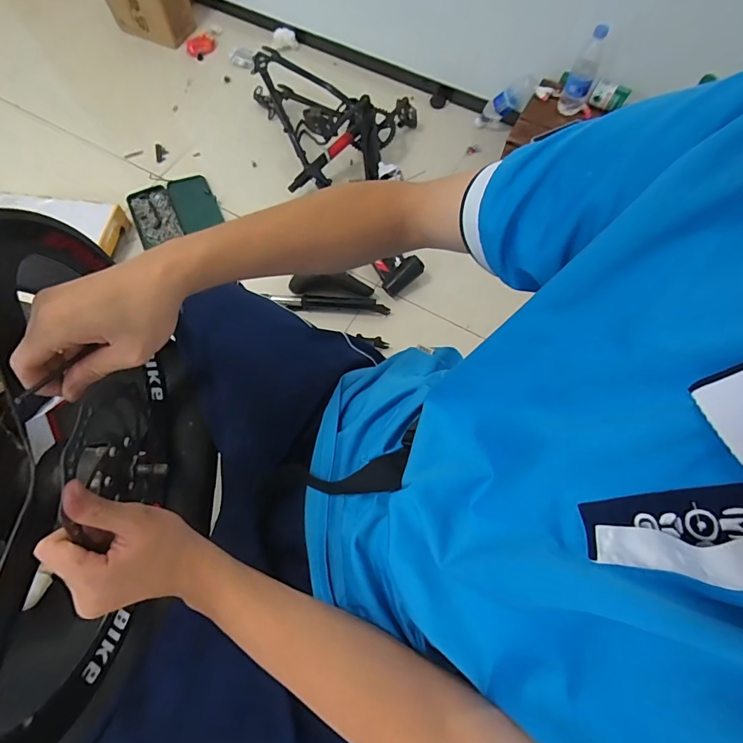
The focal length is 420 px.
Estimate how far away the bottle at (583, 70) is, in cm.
114.3
